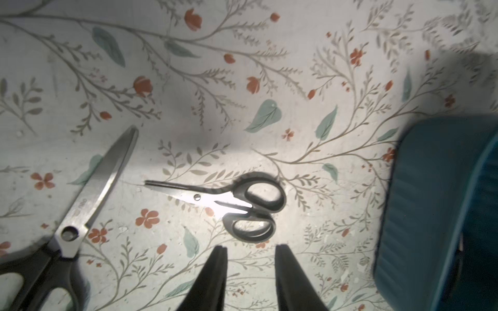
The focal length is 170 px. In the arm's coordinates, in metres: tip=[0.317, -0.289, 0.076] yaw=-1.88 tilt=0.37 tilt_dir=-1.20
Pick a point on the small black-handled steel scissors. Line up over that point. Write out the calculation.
Small black-handled steel scissors: at (229, 204)
Going straight down, the gripper lands at: (229, 201)
Error right in the image: about 0.000 m
Error up in the image: about -0.003 m
Image right, in the arm's axes = (cos(yaw), sin(yaw)) = (cos(-1.88), sin(-1.88)) = (-0.304, -0.953)
Image up, in the arm's axes = (-sin(yaw), cos(yaw)) = (0.953, -0.304)
Move = error right * image right + error up * image up = 0.000 * (-0.304, -0.953) + (-0.003) * (0.953, -0.304) = (-0.003, 0.001) m
Target = tip + move = (0.317, -0.289) + (-0.003, 0.001) = (0.314, -0.288) m
Length of the move = sqrt((-0.003)^2 + 0.001^2) = 0.003 m
Lined up before moving (within 0.02 m)? 0.003 < 0.02, so yes
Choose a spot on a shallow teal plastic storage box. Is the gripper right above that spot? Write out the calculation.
Shallow teal plastic storage box: at (431, 201)
Going straight down, the gripper lands at: (229, 201)
Error right in the image: about 0.171 m
Error up in the image: about -0.003 m
Image right, in the arm's axes = (cos(yaw), sin(yaw)) = (cos(-1.88), sin(-1.88)) = (-0.304, -0.953)
Image up, in the arm's axes = (-sin(yaw), cos(yaw)) = (0.953, -0.304)
Move = error right * image right + error up * image up = 0.171 * (-0.304, -0.953) + (-0.003) * (0.953, -0.304) = (-0.055, -0.162) m
Target = tip + move = (0.317, -0.289) + (-0.055, -0.162) = (0.262, -0.451) m
Length of the move = sqrt((-0.055)^2 + (-0.162)^2) = 0.171 m
Lined up (within 0.02 m)? 0.171 >= 0.02, so no
